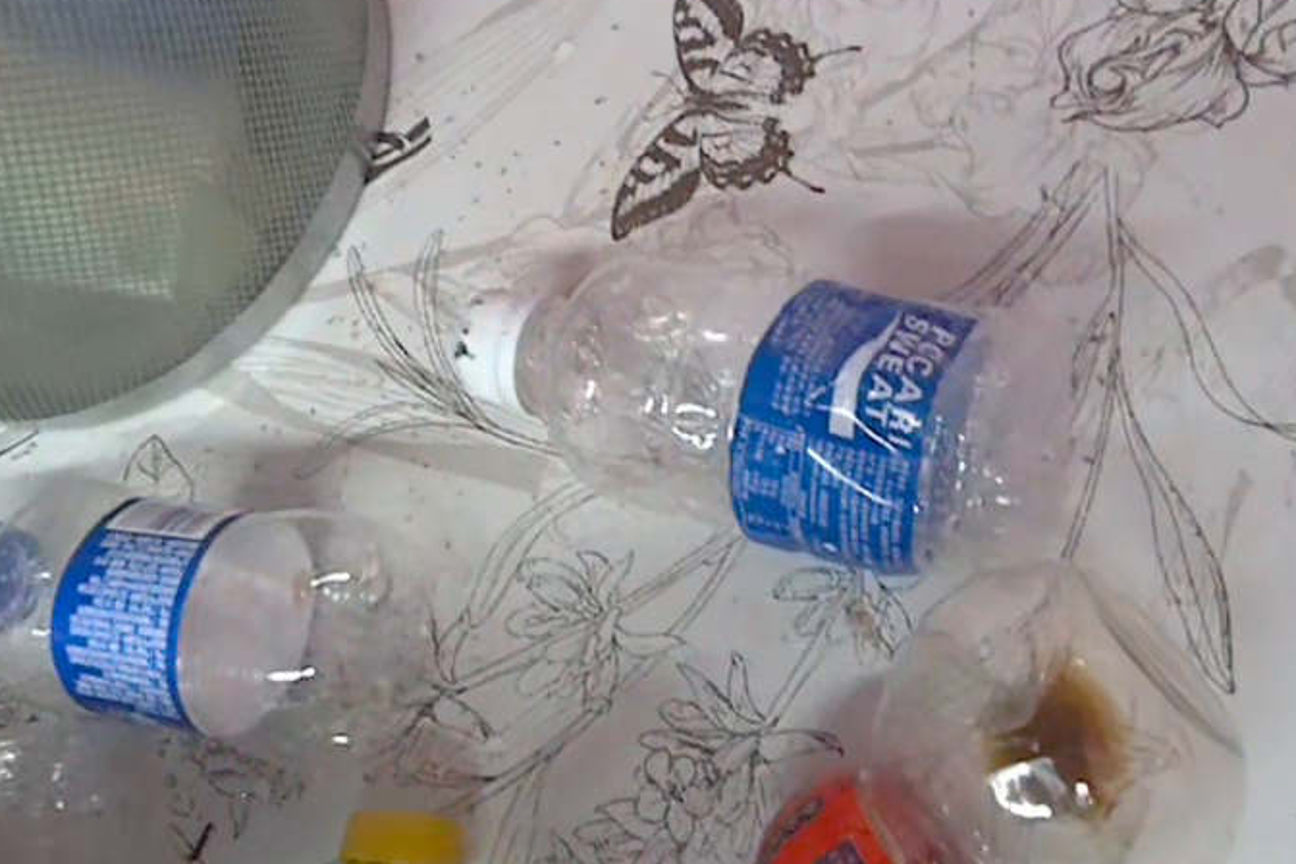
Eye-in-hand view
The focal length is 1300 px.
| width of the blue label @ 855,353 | 4.6 cm. |
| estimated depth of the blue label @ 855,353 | 30.8 cm. |
